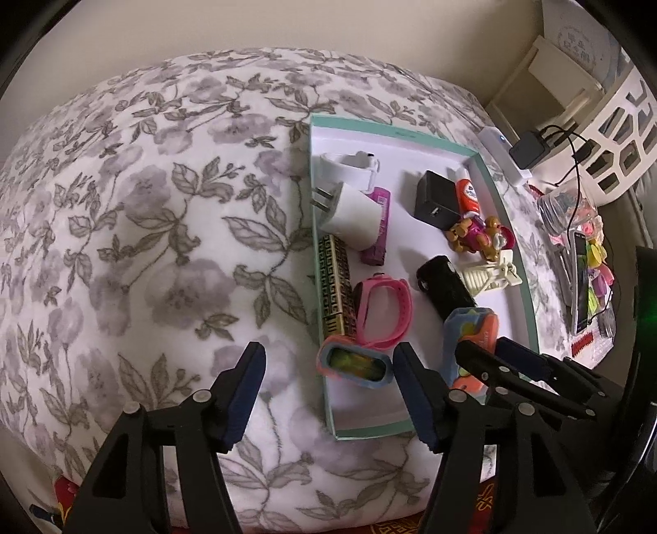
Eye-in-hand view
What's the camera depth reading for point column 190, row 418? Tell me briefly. 0.062 m from the camera.
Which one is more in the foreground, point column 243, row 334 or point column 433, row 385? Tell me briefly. Point column 433, row 385 is nearer the lens.
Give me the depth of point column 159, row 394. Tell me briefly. Estimated at 0.152 m.
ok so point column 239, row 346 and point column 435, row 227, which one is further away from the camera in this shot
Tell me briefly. Point column 435, row 227 is further away.
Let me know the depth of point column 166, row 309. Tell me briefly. Depth: 0.174 m.
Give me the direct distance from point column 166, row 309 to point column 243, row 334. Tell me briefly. roughly 0.069 m
